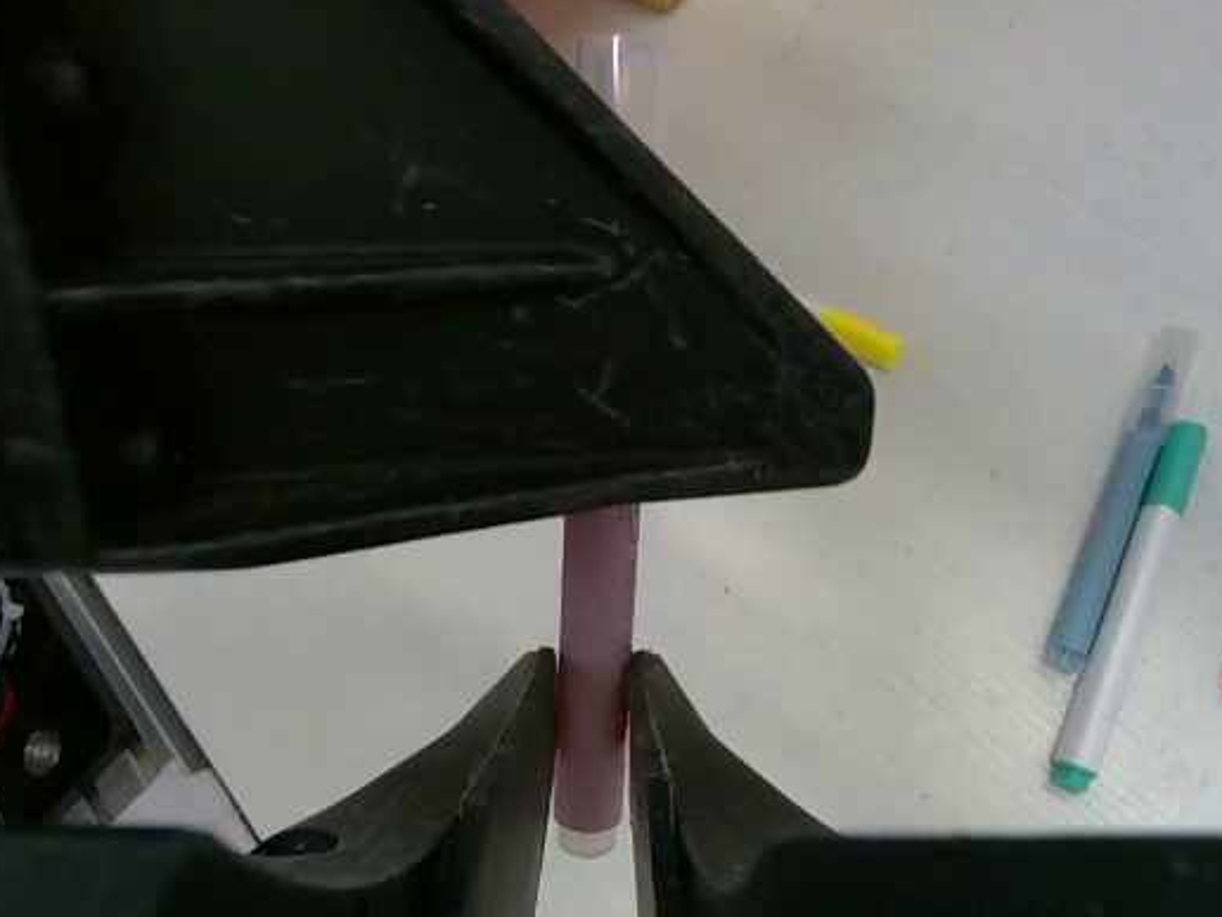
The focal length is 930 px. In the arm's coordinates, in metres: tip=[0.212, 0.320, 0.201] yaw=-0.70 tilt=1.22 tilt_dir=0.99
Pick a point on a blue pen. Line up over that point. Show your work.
Blue pen: at (1175, 347)
Where the gripper would land: (591, 676)
Gap right in the image: about 0.139 m
Gap up in the image: about 0.136 m
Image right, in the arm's axes = (cos(yaw), sin(yaw)) = (cos(-0.70), sin(-0.70)) = (0.765, -0.644)
Image up, in the arm's axes = (-sin(yaw), cos(yaw)) = (0.644, 0.765)
Move = gap right * image right + gap up * image up = 0.139 * (0.765, -0.644) + 0.136 * (0.644, 0.765) = (0.194, 0.015) m
Goal = tip + move = (0.212, 0.320) + (0.194, 0.015) = (0.406, 0.335) m
Distance to move = sqrt(0.194^2 + 0.015^2) = 0.195 m
Lined up already (within 0.02 m)? 0.195 >= 0.02, so no
